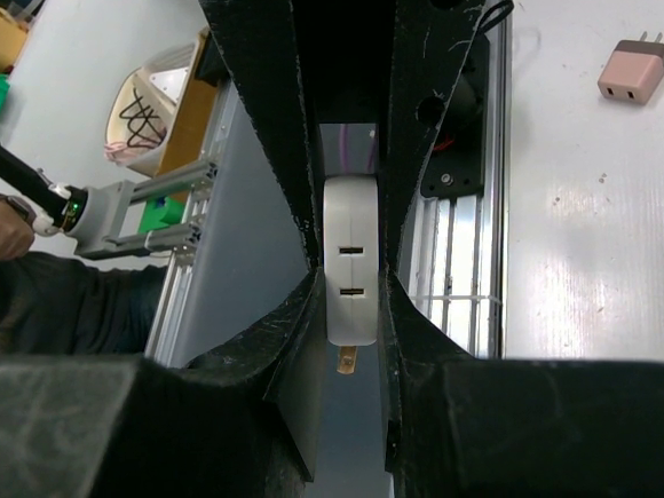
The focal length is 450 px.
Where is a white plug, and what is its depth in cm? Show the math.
Location: (349, 281)
Opposite edges: (324, 261), (378, 260)
Size in pixels = sqrt((378 - 324)**2 + (261 - 260)**2) = 54 px
True size ~ 1.6 cm
Depth = focal length * true size / size in pixels = 450 * 1.6 / 54 = 13.3 cm
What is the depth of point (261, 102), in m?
0.120
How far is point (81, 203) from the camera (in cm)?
88.5
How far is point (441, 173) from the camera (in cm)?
48.3
